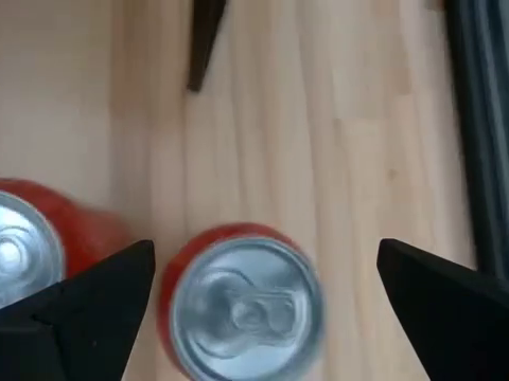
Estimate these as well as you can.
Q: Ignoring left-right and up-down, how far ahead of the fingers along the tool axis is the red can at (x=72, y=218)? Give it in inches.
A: About 0.6 in.
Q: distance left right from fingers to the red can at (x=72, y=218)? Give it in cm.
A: Roughly 6.9 cm left for the red can at (x=72, y=218).
